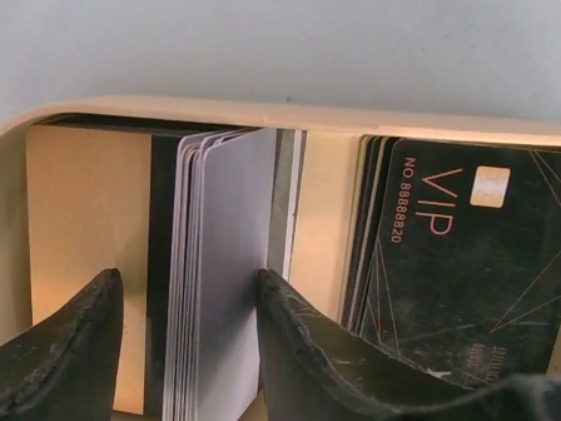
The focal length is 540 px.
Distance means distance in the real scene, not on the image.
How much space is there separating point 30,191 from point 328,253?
9.2 centimetres

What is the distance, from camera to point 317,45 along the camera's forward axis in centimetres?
16.3

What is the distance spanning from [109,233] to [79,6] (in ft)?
0.242

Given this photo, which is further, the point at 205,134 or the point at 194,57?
the point at 194,57

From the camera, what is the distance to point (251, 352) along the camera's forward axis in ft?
0.544

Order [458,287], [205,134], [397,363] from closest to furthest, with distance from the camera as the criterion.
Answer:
1. [397,363]
2. [205,134]
3. [458,287]

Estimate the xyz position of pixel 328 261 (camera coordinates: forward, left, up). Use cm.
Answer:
(17.5, -1.5, -1.6)

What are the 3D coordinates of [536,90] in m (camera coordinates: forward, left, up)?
(0.165, -0.071, 0.034)

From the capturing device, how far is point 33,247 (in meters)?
0.146

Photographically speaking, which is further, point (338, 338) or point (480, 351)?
point (480, 351)

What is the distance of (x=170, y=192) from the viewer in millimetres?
138

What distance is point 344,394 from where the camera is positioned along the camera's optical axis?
67 mm

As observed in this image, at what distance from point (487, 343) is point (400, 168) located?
5.9cm

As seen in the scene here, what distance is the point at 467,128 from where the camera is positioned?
0.136 metres

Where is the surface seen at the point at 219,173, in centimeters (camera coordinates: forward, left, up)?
(13.5, 1.6, 0.9)

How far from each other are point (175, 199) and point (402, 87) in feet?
0.255

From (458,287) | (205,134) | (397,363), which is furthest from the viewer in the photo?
(458,287)

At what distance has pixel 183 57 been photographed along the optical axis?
164mm

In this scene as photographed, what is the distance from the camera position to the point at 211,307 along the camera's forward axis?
14.0 cm

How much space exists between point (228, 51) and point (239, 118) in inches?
1.38

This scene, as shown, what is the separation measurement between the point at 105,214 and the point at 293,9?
8.1 centimetres

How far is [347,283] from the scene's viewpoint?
17.2 centimetres

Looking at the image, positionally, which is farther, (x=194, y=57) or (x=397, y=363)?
(x=194, y=57)
